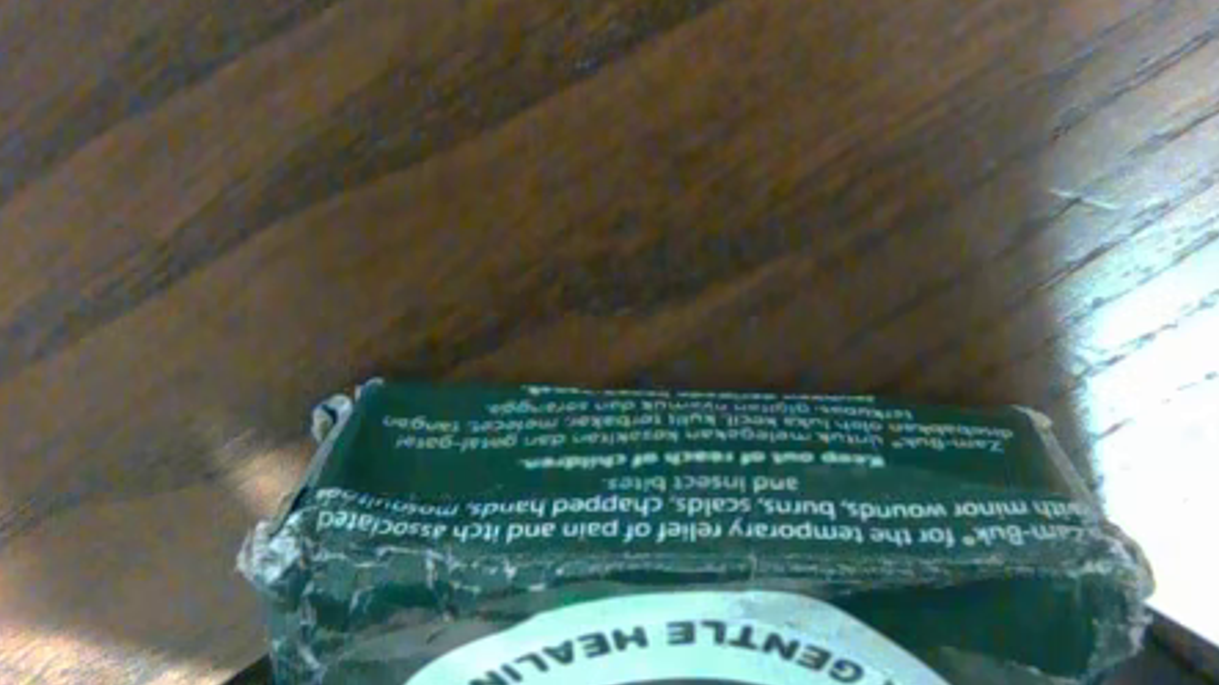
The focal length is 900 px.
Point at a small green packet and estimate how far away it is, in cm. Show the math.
Position in the image: (705, 623)
Endpoints: (271, 624), (1146, 621)
Apparent size = sqrt((1146 - 271)^2 + (624 - 621)^2) = 875 px
Physical size: about 6.2 cm
Depth = focal length * physical size / apparent size = 900 * 6.2 / 875 = 6.4 cm
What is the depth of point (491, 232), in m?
0.07
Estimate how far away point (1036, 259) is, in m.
0.08
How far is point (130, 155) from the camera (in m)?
0.07
